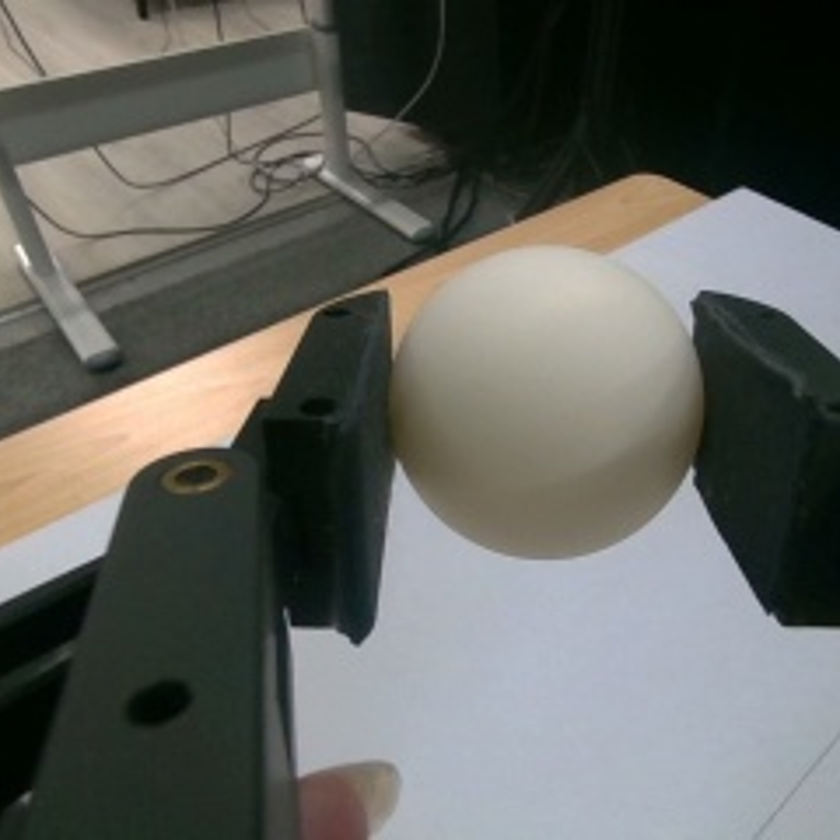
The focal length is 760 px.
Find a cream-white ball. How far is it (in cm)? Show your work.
Location: (544, 400)
Opposite edges: (546, 246), (546, 558)
Apparent size = 558 - 246 = 312 px
True size ~ 4.5 cm
Depth = focal length * true size / apparent size = 760 * 4.5 / 312 = 11.0 cm
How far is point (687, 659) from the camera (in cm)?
31.5
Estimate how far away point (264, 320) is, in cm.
159.9
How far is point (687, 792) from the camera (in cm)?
27.6
